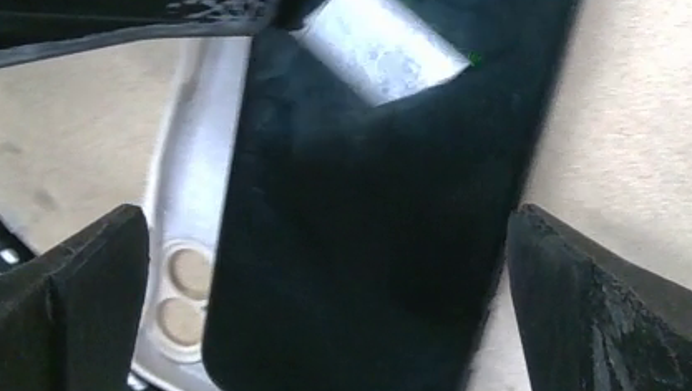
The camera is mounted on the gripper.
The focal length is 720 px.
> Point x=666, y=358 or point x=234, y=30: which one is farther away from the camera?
Point x=234, y=30.
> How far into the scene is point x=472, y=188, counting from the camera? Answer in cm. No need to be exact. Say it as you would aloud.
Sixteen centimetres.
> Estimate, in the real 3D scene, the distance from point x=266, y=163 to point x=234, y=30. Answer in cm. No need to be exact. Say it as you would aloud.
Four centimetres.
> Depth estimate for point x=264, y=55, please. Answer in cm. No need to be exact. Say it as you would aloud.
Seventeen centimetres.
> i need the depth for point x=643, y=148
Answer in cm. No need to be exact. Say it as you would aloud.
Sixteen centimetres.
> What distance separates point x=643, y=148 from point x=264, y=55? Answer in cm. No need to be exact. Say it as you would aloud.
Nine centimetres.
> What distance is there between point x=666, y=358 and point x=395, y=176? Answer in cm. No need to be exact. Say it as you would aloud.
Nine centimetres.
